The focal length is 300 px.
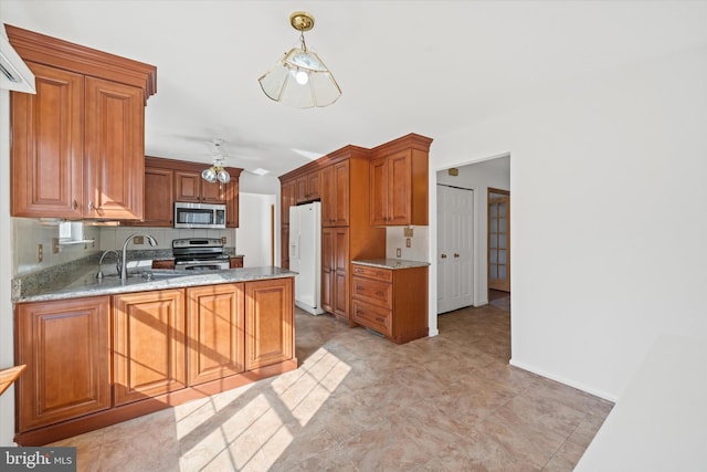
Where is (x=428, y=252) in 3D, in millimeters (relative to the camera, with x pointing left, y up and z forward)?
(-923, -205, 3684)

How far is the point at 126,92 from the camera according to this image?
200cm

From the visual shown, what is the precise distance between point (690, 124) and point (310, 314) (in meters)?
4.33

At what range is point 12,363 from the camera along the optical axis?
5.38ft

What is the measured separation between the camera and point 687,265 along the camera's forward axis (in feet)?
6.29

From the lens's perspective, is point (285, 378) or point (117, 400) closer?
point (117, 400)

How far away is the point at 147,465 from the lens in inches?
63.0

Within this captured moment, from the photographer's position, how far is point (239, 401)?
2.21 meters

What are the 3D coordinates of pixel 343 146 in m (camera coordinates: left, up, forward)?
(0.14, 1.18, 3.92)

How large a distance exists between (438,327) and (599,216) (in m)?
2.28

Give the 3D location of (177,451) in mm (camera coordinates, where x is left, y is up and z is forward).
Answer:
(1011, -1236, 1708)

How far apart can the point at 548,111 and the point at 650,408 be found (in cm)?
255

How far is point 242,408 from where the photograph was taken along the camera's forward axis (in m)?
2.12

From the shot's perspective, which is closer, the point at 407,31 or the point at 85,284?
the point at 407,31

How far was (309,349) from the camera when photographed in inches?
126

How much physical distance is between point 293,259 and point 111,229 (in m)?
2.78

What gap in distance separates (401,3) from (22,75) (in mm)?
1996

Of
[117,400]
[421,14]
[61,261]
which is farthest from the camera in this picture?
[61,261]

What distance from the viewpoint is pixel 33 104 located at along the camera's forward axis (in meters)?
1.73

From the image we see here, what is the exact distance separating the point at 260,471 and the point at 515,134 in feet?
10.6

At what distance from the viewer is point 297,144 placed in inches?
151

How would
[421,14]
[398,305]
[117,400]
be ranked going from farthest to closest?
[398,305] → [117,400] → [421,14]

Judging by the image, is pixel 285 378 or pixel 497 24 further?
pixel 285 378
